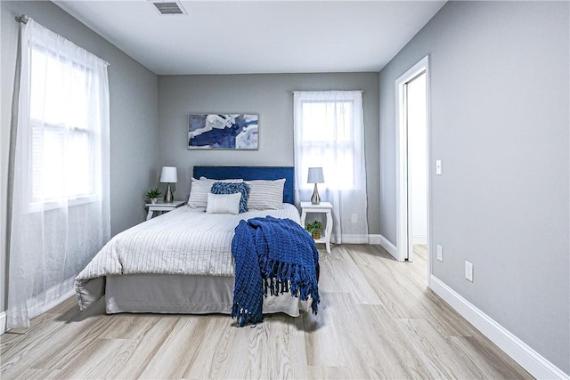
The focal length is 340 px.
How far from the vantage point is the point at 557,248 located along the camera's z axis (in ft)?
5.46

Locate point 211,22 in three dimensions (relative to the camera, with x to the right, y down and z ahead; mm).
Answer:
(-697, -1589, 3205)

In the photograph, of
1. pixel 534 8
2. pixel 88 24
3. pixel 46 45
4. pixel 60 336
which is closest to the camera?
pixel 534 8

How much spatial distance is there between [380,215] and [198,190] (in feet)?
8.62

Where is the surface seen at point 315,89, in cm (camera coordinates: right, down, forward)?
(45, -147, 493)

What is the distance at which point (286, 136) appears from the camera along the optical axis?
498 cm

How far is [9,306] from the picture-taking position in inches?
91.3

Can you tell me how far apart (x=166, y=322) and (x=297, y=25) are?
9.35ft

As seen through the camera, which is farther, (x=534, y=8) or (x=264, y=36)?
(x=264, y=36)

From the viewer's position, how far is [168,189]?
4703 mm

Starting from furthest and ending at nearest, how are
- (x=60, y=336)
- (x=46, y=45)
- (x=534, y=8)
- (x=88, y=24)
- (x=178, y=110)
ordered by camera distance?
(x=178, y=110) → (x=88, y=24) → (x=46, y=45) → (x=60, y=336) → (x=534, y=8)

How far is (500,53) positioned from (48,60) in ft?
10.7

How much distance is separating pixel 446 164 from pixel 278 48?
2.26 metres

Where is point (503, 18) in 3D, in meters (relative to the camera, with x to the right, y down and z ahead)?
(1.34, -1.06, 2.08)

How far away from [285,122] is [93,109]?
8.31ft

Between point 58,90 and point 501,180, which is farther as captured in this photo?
point 58,90

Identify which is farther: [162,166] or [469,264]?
[162,166]

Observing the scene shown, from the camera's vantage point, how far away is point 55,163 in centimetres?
277

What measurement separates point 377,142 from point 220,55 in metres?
2.49

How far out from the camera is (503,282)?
6.87ft

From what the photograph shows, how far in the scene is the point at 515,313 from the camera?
1983mm

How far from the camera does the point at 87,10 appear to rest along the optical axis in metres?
2.96

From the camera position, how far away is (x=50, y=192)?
2.72 meters
